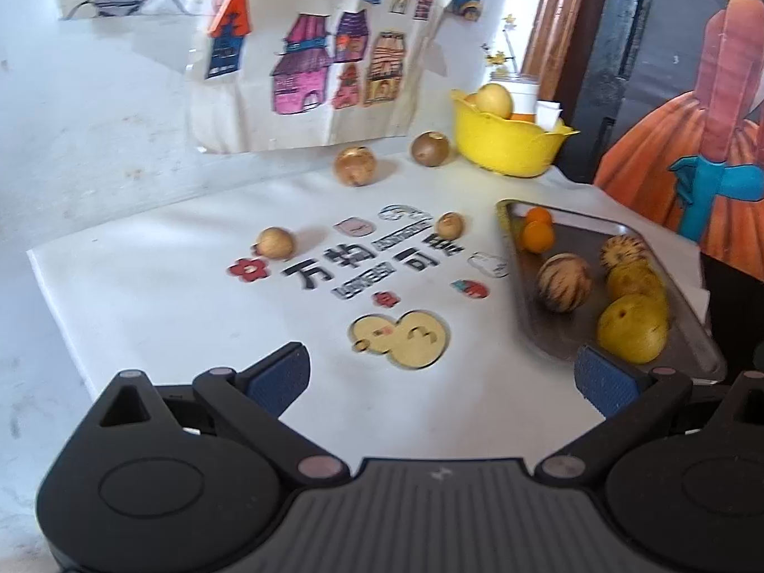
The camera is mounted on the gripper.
Input: farther from camera: the brown round fruit near (430, 149) or the metal tray?
Output: brown round fruit
Input: is the brown round fruit near (430, 149) over 6 inches wide
(yes/no)
Output: No.
